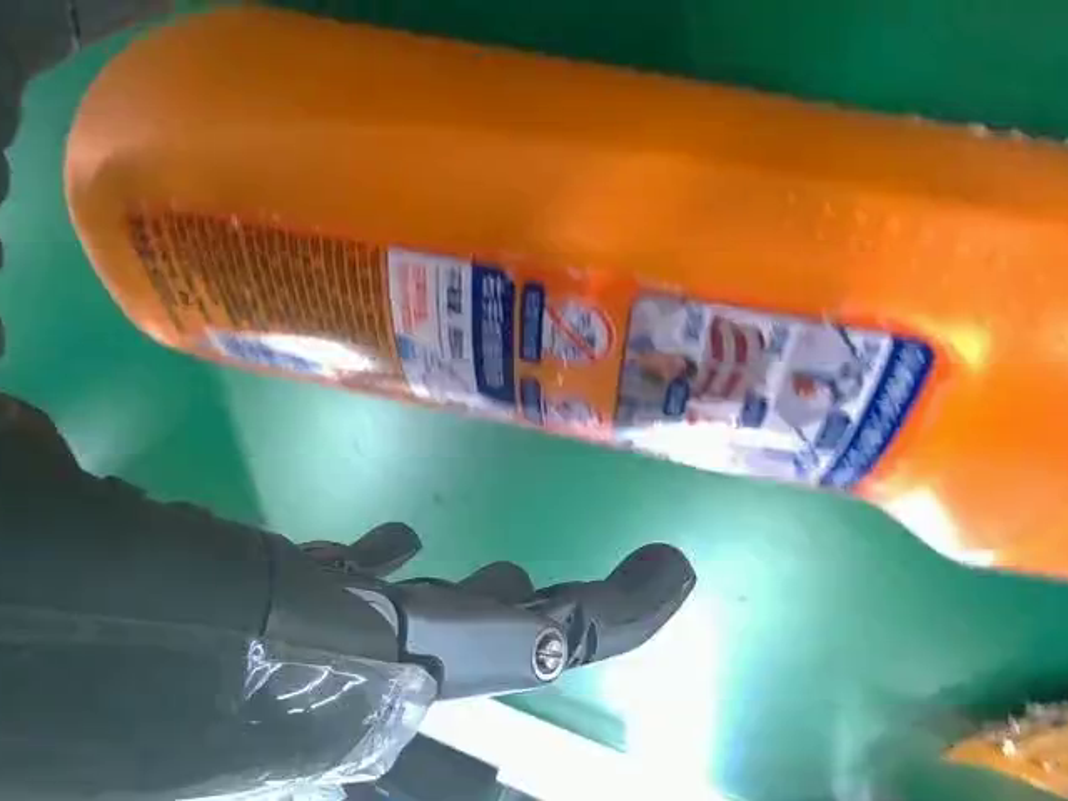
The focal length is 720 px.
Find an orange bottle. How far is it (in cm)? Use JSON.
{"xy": [738, 282], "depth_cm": 12.5}
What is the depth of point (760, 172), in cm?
12.5
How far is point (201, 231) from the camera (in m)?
0.151
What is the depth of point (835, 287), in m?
0.121
